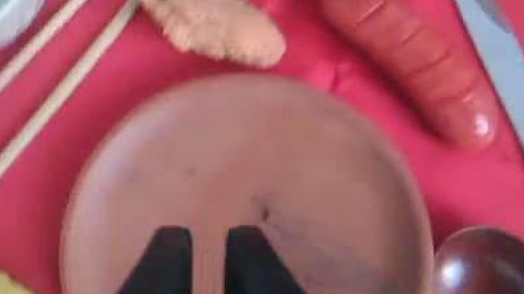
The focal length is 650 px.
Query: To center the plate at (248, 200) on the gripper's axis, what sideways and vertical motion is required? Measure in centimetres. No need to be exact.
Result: You'd move 2 centimetres right and 7 centimetres down.
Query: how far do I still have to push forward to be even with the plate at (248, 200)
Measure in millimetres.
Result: Around 146 millimetres forward.
